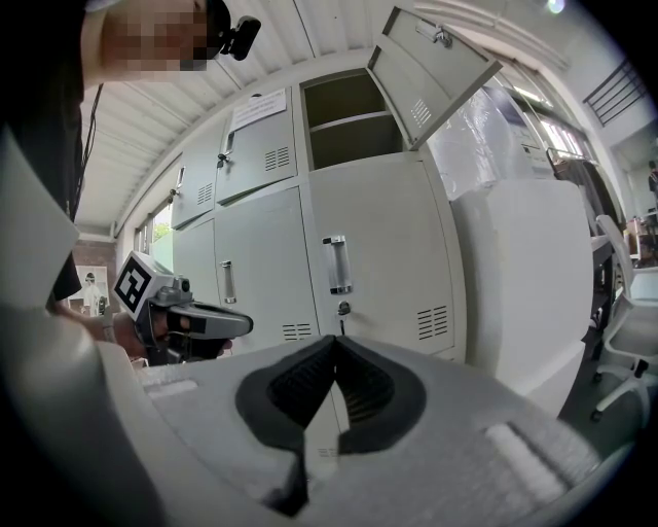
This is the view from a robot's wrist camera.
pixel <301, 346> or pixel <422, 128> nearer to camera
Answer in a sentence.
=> Pixel <301, 346> is nearer.
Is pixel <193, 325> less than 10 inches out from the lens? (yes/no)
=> yes
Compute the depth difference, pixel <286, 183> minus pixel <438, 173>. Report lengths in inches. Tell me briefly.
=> About 2.9 inches.
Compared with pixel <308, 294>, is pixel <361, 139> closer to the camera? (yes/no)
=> no
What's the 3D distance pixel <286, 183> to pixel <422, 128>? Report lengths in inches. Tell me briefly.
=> Just about 13.3 inches.
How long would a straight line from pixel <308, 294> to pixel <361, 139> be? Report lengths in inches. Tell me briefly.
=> Roughly 21.1 inches.
